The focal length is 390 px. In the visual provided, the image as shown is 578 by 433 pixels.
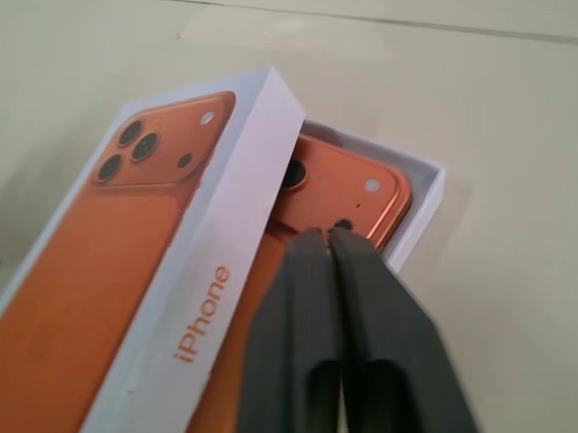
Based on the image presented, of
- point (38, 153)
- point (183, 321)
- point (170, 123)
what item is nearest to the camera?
point (183, 321)

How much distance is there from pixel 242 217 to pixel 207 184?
1.6 centimetres

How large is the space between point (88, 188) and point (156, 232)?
0.231 feet

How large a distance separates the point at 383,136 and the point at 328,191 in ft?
0.20

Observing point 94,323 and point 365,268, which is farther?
point 94,323

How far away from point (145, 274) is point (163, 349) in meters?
0.03

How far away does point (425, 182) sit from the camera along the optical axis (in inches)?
5.90

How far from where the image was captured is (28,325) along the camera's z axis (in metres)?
0.15

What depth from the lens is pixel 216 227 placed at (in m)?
0.12

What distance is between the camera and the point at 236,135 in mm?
137

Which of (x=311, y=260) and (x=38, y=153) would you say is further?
(x=38, y=153)

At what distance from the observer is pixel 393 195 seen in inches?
5.48

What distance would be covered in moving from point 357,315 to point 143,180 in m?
0.12

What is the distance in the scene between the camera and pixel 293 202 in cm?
15.5

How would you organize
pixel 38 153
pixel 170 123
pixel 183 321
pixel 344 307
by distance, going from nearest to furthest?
pixel 344 307 < pixel 183 321 < pixel 170 123 < pixel 38 153

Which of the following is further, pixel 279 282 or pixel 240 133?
pixel 240 133

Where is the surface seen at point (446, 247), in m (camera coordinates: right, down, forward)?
(0.062, 0.012, 0.155)

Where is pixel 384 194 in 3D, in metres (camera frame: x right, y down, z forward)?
(0.034, -0.008, 0.141)

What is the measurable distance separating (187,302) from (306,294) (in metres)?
0.06

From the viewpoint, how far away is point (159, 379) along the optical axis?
11.0 centimetres

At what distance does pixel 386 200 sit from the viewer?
0.457 ft

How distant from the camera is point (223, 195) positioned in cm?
12.8

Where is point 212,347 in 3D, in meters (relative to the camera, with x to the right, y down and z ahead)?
(-0.023, 0.040, 0.120)
